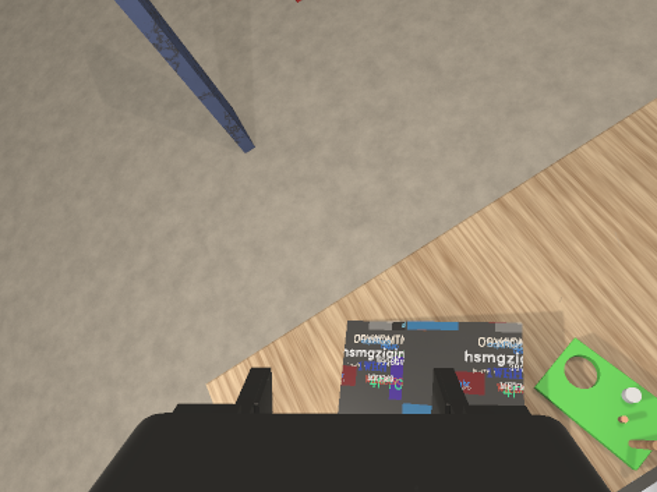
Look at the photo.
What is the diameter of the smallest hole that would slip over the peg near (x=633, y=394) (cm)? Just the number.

1

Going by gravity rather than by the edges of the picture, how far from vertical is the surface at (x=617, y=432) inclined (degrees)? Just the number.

90

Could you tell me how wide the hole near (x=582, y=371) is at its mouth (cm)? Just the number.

2

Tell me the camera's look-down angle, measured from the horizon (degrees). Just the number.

62

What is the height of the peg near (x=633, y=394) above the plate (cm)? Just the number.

1

